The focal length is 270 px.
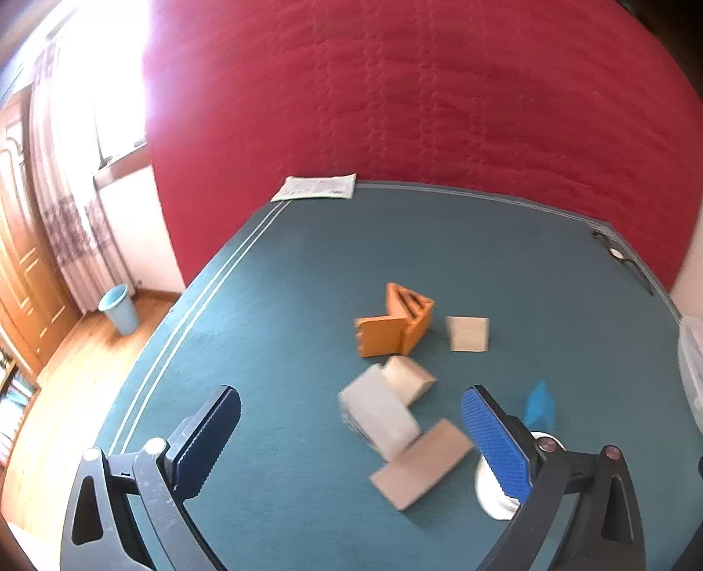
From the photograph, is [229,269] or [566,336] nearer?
[566,336]

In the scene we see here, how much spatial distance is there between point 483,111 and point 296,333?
0.512m

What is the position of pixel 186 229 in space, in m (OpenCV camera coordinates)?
(-0.481, -0.229, 0.653)

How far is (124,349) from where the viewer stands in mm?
1136

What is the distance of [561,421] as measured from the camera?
0.148 m

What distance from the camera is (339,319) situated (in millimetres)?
235

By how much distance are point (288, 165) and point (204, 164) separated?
9.07 inches

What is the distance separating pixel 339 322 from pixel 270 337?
6.1 centimetres

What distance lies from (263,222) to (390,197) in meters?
0.213

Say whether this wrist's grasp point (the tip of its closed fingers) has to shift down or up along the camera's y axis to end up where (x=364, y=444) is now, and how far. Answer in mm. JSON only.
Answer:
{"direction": "down", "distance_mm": 50}

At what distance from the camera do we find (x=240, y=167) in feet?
1.705

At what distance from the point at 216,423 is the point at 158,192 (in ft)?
2.702

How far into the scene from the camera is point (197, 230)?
64.8 centimetres

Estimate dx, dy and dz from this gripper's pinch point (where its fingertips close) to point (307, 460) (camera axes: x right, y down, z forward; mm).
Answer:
(-29, 59, 18)

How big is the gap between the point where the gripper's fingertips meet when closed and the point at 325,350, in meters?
0.085

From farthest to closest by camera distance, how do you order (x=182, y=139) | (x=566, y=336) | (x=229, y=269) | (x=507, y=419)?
(x=182, y=139) → (x=229, y=269) → (x=566, y=336) → (x=507, y=419)

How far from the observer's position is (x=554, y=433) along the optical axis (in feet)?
0.467

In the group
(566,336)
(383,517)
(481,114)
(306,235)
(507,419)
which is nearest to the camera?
(507,419)

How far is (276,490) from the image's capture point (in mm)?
133

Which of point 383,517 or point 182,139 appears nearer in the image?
point 383,517

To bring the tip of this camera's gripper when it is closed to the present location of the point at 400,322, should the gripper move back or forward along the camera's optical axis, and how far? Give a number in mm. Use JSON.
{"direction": "forward", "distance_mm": 51}

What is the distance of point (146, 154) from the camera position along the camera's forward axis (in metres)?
0.798

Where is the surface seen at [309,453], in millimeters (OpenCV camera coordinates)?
(-28, 90, 152)

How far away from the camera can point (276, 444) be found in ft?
0.513

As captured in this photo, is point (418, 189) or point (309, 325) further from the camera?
point (418, 189)

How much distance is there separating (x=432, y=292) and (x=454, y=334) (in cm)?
6.4

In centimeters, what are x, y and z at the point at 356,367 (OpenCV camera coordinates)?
(0.2, 4.3, 19.9)
